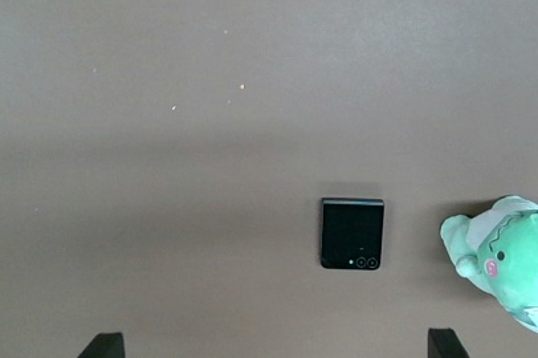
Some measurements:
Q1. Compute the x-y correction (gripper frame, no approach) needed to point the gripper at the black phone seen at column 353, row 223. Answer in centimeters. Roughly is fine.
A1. 6 to the right and 7 down

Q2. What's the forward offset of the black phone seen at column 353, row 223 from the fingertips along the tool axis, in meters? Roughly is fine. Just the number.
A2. 0.42

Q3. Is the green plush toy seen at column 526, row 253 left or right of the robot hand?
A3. right

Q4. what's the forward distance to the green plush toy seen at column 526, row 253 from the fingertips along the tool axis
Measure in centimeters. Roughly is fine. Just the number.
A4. 26

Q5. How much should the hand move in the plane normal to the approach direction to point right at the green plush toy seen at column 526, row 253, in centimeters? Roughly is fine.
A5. 20 to the right and 6 down

